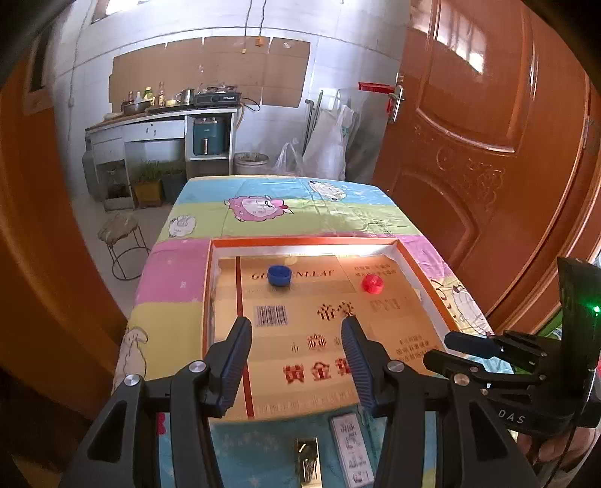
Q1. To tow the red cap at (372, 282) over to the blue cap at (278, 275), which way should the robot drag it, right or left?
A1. Left

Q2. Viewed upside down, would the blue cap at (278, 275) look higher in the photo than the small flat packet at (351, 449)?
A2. No

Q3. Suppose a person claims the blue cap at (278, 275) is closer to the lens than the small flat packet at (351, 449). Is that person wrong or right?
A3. Wrong

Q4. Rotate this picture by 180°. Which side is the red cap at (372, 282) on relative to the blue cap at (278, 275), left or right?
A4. Left

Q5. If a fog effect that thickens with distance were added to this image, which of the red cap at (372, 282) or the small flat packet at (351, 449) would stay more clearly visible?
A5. The small flat packet

